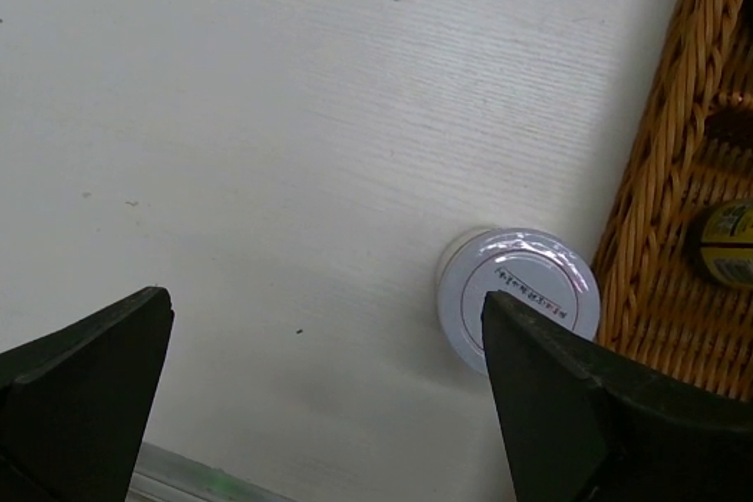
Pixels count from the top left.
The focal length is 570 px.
The gap between the jaw tips and the wicker tray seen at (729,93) is about 21 centimetres.
